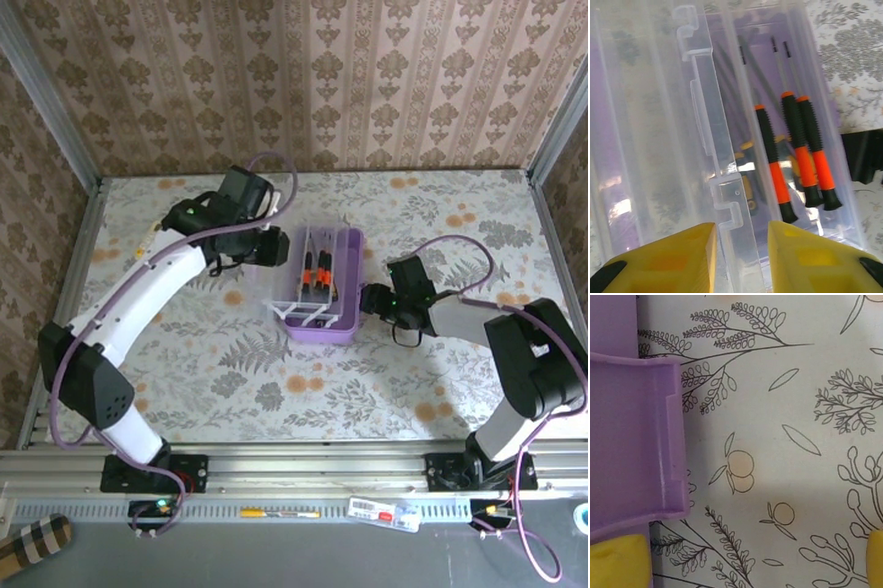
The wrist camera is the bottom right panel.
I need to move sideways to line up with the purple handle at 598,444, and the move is 1.7 in left.
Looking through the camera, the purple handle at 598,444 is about 3.8 in away.
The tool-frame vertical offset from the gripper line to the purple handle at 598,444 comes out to 1.0 in up.
